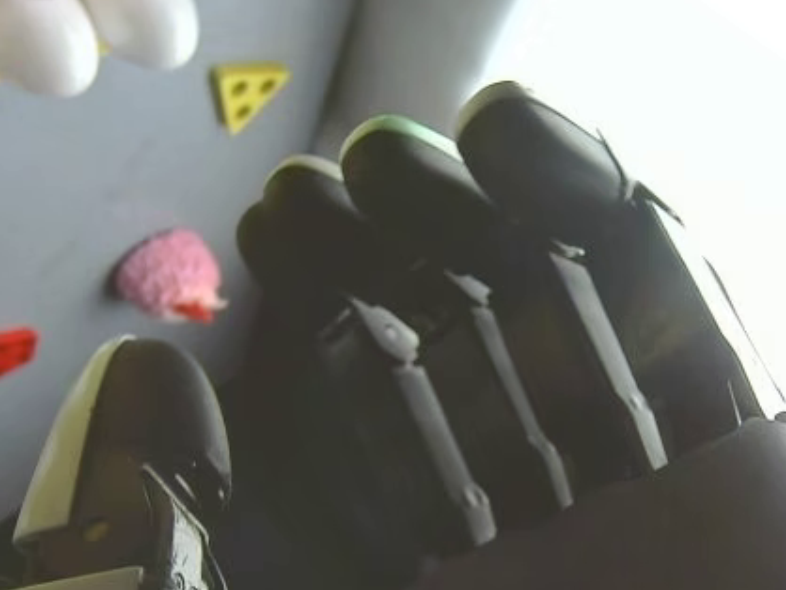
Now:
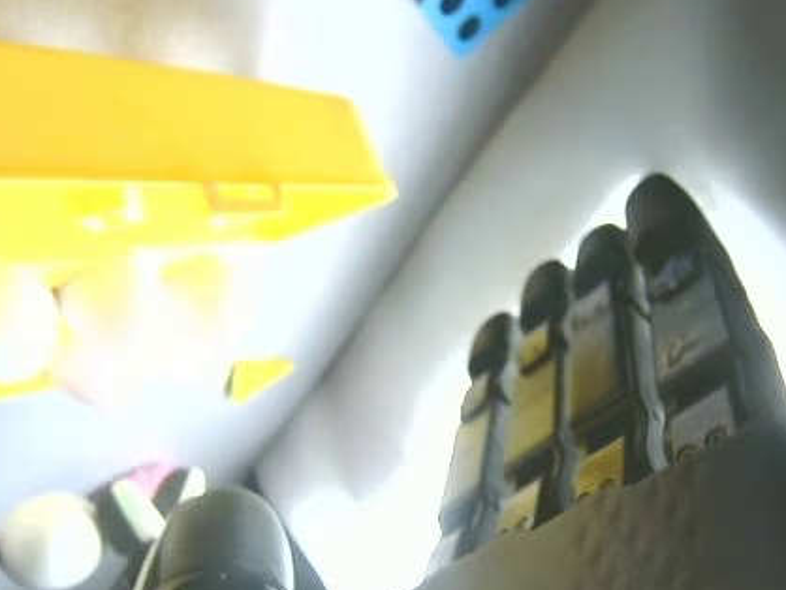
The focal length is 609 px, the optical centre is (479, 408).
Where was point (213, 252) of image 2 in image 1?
out of view
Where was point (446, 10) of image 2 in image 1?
out of view
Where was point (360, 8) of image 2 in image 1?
out of view
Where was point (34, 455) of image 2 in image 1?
[22, 215]
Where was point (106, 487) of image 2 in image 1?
[122, 260]
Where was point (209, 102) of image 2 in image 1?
out of view
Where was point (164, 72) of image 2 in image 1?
out of view
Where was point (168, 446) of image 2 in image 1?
[174, 202]
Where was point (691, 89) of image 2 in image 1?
out of view
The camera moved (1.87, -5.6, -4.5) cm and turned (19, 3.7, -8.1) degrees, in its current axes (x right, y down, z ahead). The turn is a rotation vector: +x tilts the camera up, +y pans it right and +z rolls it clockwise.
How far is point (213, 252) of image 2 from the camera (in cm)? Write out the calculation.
Match in image 1: out of view, so can't triangulate
Estimated depth: about 25.4 cm
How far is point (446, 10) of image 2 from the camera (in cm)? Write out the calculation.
Match in image 1: out of view, so can't triangulate
Estimated depth: about 24.0 cm
